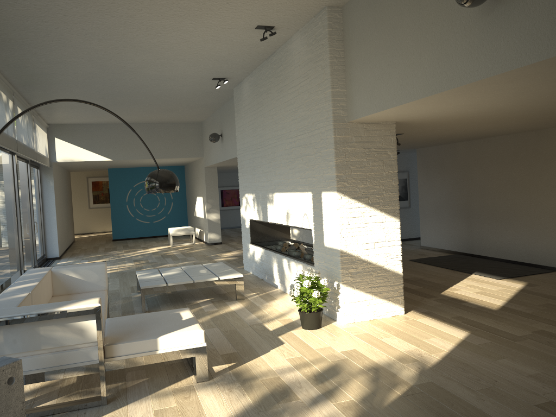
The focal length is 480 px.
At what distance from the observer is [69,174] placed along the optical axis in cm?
1492

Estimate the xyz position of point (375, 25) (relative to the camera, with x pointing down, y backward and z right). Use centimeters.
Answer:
(-149, -406, 82)

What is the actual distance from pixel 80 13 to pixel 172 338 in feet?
10.1

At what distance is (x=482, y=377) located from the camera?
327 centimetres

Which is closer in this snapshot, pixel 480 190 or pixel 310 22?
pixel 310 22

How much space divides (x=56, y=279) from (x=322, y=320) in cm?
276

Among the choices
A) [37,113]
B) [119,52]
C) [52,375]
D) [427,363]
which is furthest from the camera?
[37,113]

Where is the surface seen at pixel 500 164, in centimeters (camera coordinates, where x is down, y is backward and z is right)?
(-58, -738, 342)

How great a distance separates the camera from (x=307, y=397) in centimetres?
310

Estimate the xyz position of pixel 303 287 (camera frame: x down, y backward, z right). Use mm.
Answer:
(800, -4521, 242)

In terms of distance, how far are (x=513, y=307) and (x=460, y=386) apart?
7.14 ft

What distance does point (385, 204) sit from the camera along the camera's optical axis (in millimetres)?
4791

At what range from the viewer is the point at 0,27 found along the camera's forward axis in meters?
4.66

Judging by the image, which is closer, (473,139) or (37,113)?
(473,139)

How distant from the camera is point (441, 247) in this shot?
8.87 meters

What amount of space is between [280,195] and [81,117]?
595cm

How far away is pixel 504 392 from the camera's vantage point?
3.02 metres

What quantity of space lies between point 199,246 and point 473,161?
6.71 meters

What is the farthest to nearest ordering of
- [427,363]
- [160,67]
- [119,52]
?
[160,67], [119,52], [427,363]

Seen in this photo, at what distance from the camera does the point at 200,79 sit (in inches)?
285

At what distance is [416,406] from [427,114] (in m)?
2.59

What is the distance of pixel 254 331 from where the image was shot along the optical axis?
460cm

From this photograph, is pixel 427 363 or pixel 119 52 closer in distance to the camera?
pixel 427 363
